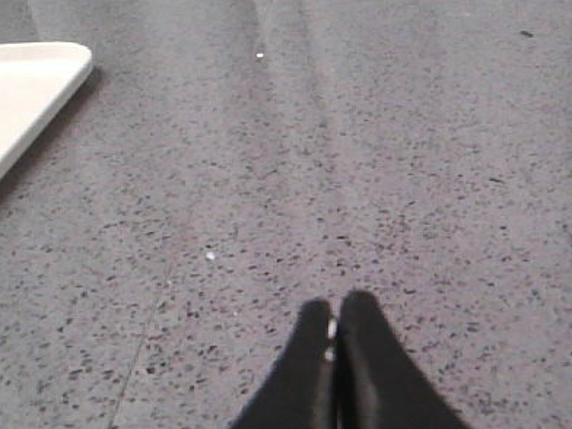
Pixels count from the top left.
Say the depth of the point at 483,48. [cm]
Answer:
40.9 centimeters
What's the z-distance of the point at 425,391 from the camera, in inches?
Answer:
3.3 inches
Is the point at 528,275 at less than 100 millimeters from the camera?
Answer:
nope
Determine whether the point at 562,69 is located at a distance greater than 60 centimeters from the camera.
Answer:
nope
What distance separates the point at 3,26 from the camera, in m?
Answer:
0.522 meters
